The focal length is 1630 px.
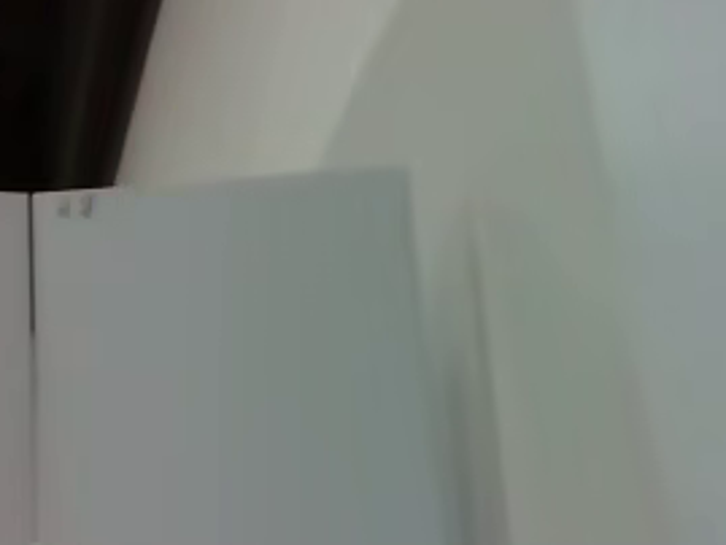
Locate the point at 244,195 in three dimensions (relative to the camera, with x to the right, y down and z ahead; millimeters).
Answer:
(-114, -74, 1613)

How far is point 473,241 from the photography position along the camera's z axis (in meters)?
1.47

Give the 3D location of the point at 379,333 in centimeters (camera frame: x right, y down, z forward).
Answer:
(1.5, 5.8, 155.1)

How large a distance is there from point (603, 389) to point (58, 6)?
3.14 meters

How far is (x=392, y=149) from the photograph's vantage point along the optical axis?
5.662 feet

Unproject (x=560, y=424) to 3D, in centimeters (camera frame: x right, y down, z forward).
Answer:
(15.4, 12.0, 126.8)

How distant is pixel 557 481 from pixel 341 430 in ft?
0.99

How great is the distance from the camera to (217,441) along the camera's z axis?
1.52 metres

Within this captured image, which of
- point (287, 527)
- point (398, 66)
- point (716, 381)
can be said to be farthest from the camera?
point (398, 66)

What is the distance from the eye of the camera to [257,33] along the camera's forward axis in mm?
2398

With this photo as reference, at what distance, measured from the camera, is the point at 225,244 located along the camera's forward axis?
1595 millimetres

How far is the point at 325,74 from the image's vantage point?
2.00 m

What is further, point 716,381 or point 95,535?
point 95,535

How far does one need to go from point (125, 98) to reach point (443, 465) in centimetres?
249.7

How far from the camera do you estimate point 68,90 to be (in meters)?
4.04

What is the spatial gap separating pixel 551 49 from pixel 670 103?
0.726 ft

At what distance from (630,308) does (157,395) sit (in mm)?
553

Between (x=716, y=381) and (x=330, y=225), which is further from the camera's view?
(x=330, y=225)

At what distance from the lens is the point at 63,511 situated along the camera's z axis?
59.23 inches

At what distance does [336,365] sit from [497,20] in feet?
1.18

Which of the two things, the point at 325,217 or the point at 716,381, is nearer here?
the point at 716,381

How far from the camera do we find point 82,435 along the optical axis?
1531 millimetres

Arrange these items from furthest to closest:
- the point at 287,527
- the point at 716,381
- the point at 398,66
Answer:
the point at 398,66 > the point at 287,527 > the point at 716,381
